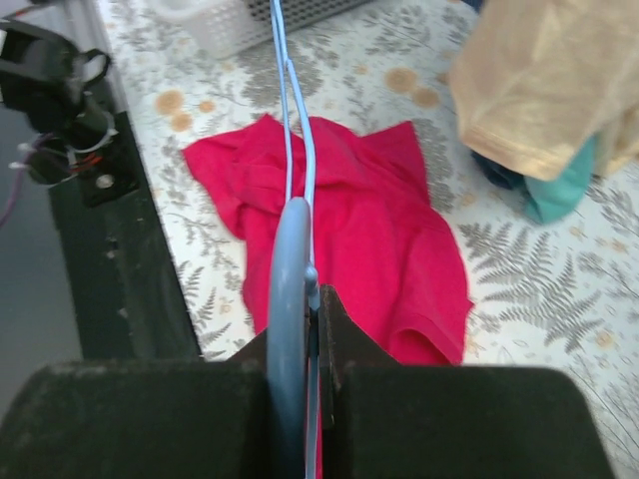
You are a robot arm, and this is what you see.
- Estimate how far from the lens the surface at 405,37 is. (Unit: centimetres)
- 51.1 cm
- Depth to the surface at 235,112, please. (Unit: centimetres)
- 50.1 cm
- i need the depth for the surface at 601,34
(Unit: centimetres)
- 19.0 cm
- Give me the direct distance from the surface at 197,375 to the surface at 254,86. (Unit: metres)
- 0.532 m
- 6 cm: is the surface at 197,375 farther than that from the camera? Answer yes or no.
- no
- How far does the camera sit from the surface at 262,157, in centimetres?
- 42.6 cm
